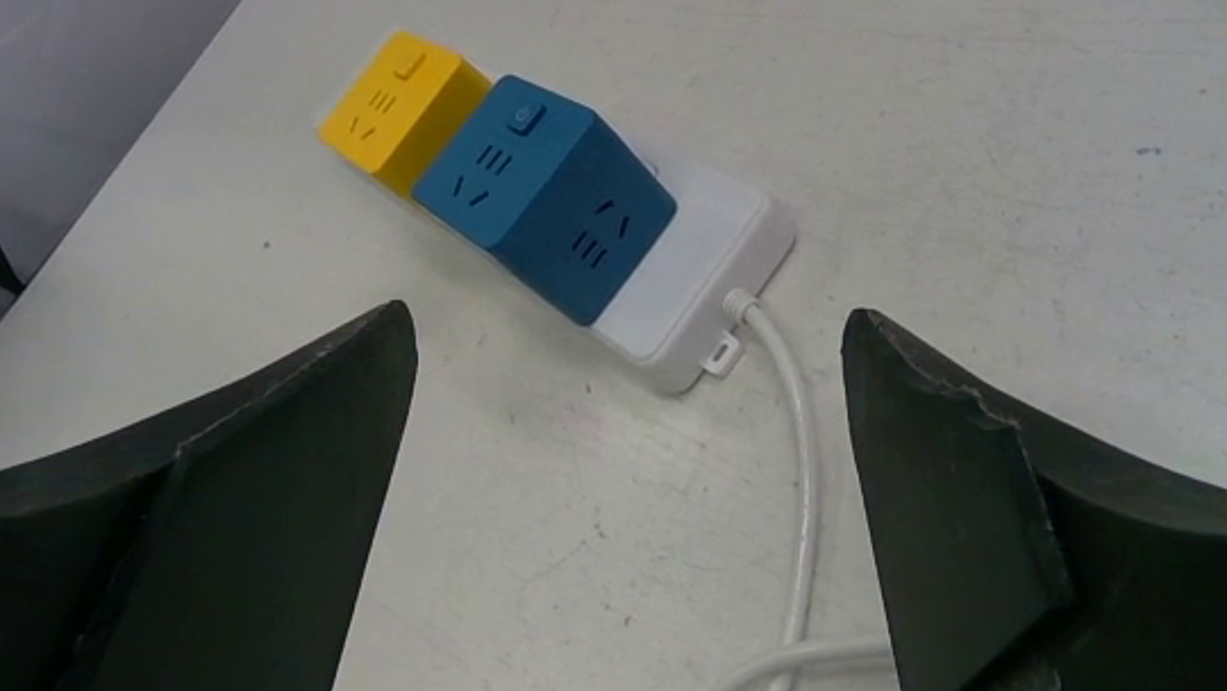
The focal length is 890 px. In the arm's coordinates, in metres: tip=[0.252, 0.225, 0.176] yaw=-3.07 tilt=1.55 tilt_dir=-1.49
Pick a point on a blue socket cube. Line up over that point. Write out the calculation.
Blue socket cube: pixel (535, 182)
Spot straight below the gripper: (902, 579)
Gap right in the image: about -0.075 m
Gap up in the image: about 0.112 m
Image right, in the arm's axes = (cos(yaw), sin(yaw)) = (cos(-3.07), sin(-3.07)) = (-0.997, -0.072)
Image up, in the arm's axes = (-sin(yaw), cos(yaw)) = (0.072, -0.997)
Move = gap right * image right + gap up * image up = -0.075 * (-0.997, -0.072) + 0.112 * (0.072, -0.997) = (0.083, -0.106) m
Target = tip + move = (0.252, 0.225) + (0.083, -0.106) = (0.335, 0.119) m
Length of the move = sqrt(0.083^2 + (-0.106)^2) = 0.135 m
Lined up already (within 0.02 m)? 0.135 >= 0.02, so no
